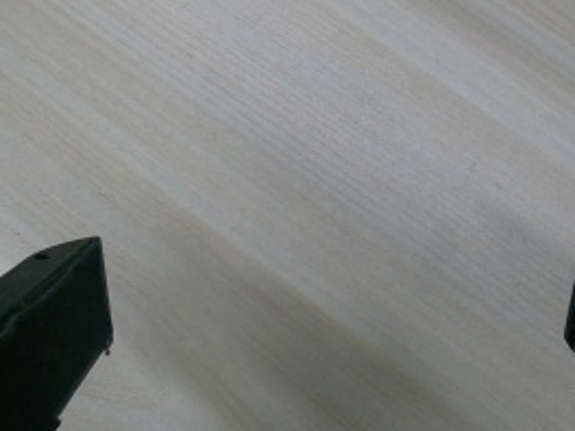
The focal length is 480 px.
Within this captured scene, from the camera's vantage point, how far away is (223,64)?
15.5 cm

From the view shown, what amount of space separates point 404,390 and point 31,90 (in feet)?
0.485

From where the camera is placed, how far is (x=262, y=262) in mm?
142

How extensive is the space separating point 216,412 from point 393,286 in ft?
0.205

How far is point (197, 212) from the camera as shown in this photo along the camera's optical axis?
0.145 metres

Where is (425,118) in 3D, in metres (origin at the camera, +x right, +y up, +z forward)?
(0.044, 0.031, 0.152)

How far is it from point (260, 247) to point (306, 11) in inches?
3.19

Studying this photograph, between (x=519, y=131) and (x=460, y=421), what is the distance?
91 mm

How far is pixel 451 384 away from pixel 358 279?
0.040 meters

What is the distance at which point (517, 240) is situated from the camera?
0.471ft

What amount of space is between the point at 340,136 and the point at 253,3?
0.055m

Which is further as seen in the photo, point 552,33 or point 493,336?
point 552,33

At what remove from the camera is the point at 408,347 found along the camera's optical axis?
13.7cm

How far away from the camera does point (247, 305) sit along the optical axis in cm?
13.9

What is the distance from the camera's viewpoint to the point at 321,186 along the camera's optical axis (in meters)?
0.147

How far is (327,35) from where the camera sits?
0.158m

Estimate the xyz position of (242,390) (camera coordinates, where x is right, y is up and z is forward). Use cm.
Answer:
(-1.3, -5.0, 13.4)

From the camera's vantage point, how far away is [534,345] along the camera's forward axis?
0.137 metres

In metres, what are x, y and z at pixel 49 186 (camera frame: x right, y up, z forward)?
(-0.073, 0.009, 0.146)
